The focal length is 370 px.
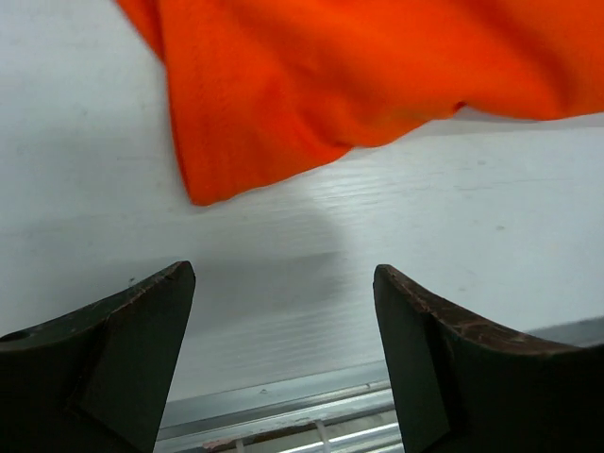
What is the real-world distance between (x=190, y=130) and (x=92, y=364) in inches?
3.24

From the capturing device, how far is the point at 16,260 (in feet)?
0.455

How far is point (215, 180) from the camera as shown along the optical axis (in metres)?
0.139

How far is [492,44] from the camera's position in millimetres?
146

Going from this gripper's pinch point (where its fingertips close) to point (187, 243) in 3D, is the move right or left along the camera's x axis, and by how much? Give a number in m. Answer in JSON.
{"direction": "left", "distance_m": 0.039}

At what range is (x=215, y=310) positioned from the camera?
165 mm

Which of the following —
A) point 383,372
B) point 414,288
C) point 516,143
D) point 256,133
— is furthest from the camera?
point 383,372

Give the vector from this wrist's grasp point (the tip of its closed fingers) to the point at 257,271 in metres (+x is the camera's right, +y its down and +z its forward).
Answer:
(-0.011, 0.001, 0.015)

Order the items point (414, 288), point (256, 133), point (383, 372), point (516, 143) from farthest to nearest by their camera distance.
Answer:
point (383, 372) > point (516, 143) > point (256, 133) > point (414, 288)

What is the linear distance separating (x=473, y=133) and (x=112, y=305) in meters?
0.162

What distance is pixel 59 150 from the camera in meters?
0.131

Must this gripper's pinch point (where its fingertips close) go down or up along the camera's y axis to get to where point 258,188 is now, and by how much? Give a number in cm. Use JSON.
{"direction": "up", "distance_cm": 3.4}

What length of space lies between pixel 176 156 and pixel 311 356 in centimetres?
11.6

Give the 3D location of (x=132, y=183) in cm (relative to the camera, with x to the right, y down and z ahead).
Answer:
(-6.2, -1.8, 14.0)

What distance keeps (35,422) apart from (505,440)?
8.1cm

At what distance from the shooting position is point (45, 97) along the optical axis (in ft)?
0.410

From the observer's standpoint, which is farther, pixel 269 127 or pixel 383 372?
pixel 383 372

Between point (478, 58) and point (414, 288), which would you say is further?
point (478, 58)

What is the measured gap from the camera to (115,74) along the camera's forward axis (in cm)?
12.8

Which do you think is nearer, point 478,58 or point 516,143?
point 478,58

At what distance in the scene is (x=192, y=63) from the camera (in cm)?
12.5

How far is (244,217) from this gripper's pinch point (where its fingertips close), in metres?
0.027

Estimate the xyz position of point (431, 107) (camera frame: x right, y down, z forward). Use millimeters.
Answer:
(53, -47, 142)

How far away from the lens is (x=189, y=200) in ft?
0.484

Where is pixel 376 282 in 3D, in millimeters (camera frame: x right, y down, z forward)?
(32, 21, 147)

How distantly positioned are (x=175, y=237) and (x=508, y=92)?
0.490ft

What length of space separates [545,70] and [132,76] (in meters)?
0.163
